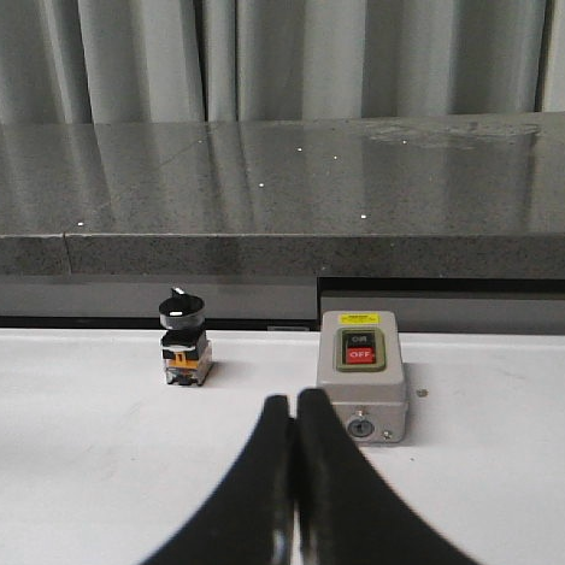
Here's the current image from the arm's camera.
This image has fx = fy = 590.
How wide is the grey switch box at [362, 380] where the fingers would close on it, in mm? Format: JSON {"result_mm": 56}
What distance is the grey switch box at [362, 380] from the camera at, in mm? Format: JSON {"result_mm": 379}
